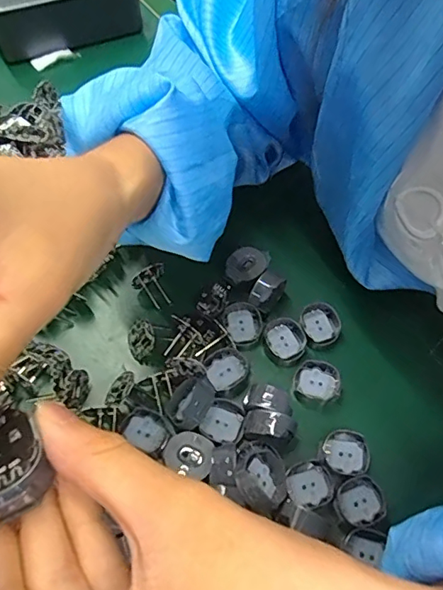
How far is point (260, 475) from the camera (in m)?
0.26
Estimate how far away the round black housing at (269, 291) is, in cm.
33.0
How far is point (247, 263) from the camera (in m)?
0.34
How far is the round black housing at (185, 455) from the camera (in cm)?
28.1
